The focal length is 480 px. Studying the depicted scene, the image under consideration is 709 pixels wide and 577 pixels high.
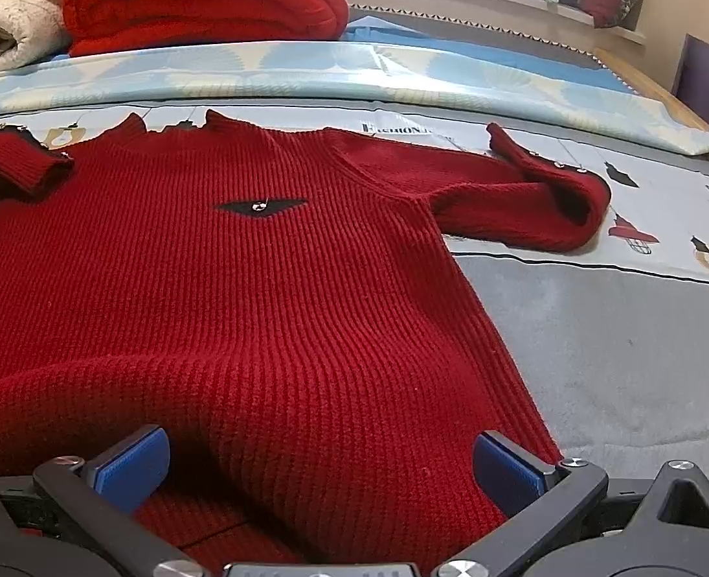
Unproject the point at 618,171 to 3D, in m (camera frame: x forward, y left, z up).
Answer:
(0.634, -0.395, 0.179)

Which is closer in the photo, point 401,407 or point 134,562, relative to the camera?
point 134,562

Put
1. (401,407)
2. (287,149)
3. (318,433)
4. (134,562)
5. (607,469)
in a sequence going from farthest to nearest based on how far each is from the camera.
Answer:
1. (287,149)
2. (607,469)
3. (401,407)
4. (318,433)
5. (134,562)

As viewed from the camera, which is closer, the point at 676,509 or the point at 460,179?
the point at 676,509

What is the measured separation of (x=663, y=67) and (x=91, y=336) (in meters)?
1.632

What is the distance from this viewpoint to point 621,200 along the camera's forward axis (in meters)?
0.563

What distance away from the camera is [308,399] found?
20.1 cm

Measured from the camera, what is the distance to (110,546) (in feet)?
0.190

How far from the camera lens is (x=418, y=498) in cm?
18.8

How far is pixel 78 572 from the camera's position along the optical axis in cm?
4.9

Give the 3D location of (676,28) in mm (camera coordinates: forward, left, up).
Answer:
(1084, -995, 810)

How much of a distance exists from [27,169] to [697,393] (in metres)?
0.655

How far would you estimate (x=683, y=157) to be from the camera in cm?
75.8

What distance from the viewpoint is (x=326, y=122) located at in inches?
23.99

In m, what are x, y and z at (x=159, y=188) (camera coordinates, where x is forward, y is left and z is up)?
(0.430, 0.184, 0.097)

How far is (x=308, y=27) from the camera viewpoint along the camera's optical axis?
841mm

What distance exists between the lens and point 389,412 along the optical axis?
21.5 centimetres

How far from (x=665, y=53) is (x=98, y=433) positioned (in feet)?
5.483

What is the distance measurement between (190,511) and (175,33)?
2.977 ft

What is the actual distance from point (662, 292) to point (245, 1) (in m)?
0.831

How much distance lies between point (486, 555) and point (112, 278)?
0.341 meters

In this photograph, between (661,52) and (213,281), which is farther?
(661,52)

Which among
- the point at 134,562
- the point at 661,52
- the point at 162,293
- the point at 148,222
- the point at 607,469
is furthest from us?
the point at 661,52
